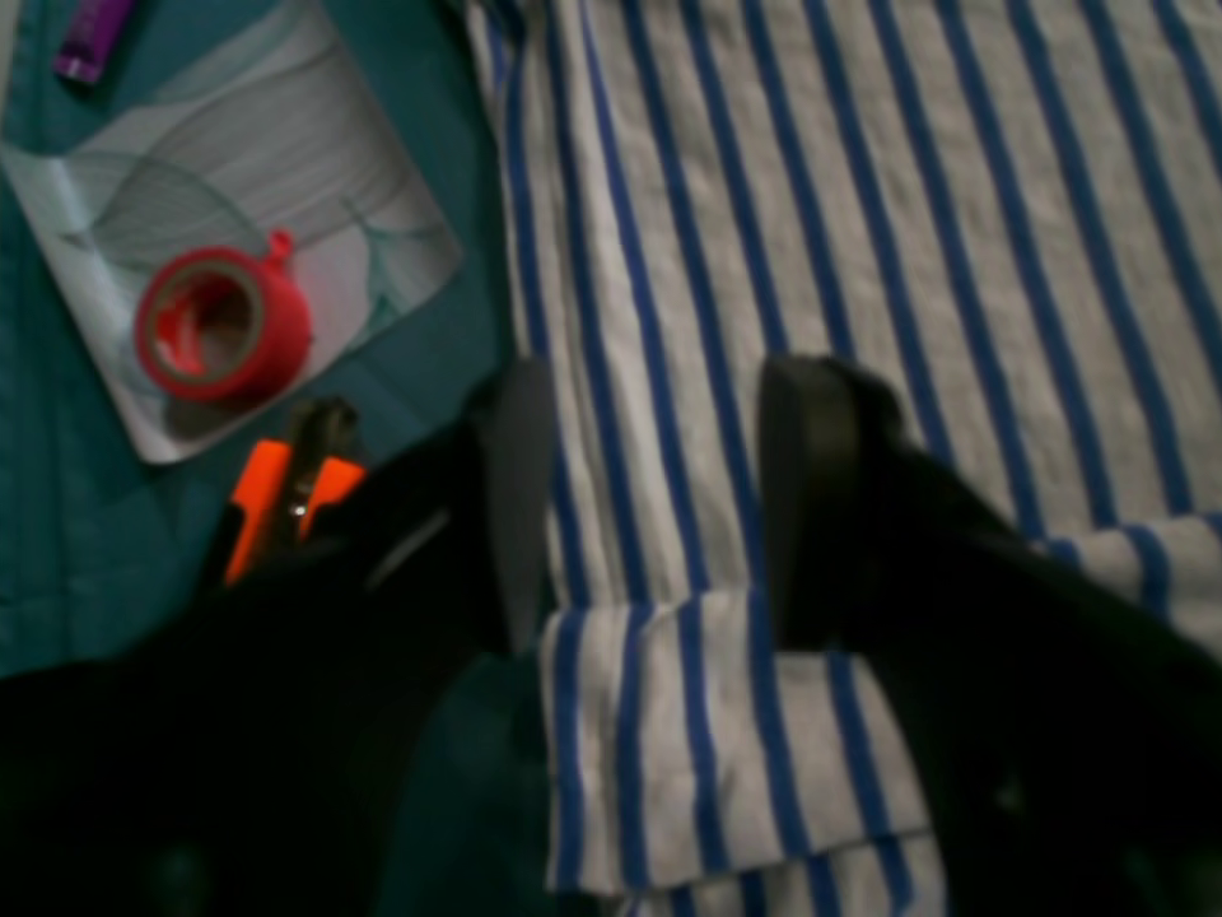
To grasp the red tape roll at [220, 326], what opening width is needed, in meters? A rough figure will do.
0.05 m.
